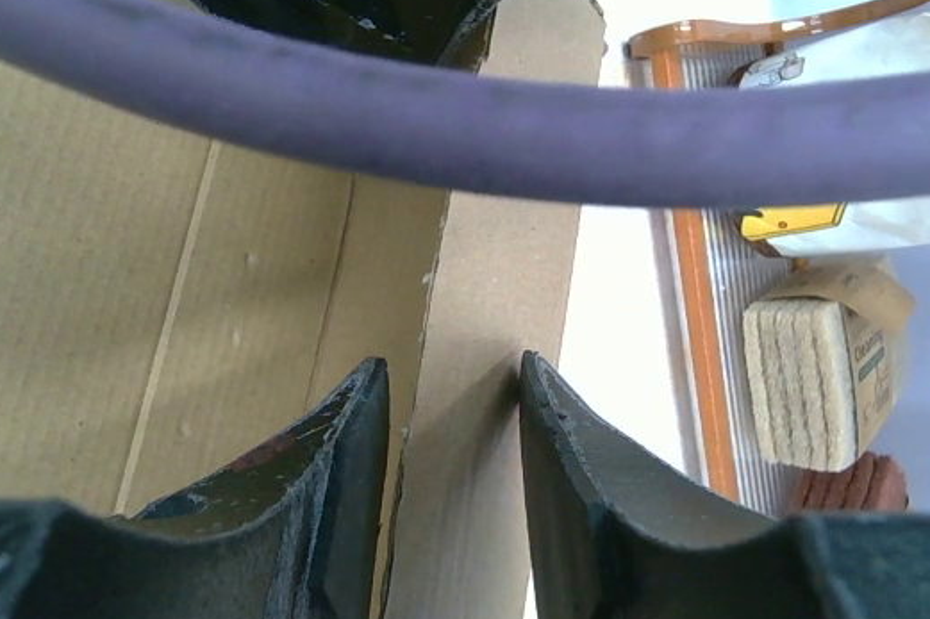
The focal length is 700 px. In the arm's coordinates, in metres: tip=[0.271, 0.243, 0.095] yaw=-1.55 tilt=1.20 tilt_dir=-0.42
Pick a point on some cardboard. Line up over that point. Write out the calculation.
Cardboard: pixel (134, 291)
Spot straight below the gripper: (455, 373)
Gap right in the image ≈ -0.035 m
Gap up in the image ≈ 0.020 m
Image right, in the arm's axes = (cos(yaw), sin(yaw)) = (cos(-1.55), sin(-1.55)) = (0.021, -1.000)
Image up, in the arm's axes = (-sin(yaw), cos(yaw)) = (1.000, 0.021)
Move = gap right * image right + gap up * image up = -0.035 * (0.021, -1.000) + 0.020 * (1.000, 0.021) = (0.019, 0.035) m
Goal = tip + move = (0.271, 0.243) + (0.019, 0.035) = (0.290, 0.278) m
Length of the move = sqrt(0.019^2 + 0.035^2) = 0.040 m
Already lined up (within 0.02 m)? 0.040 >= 0.02, so no
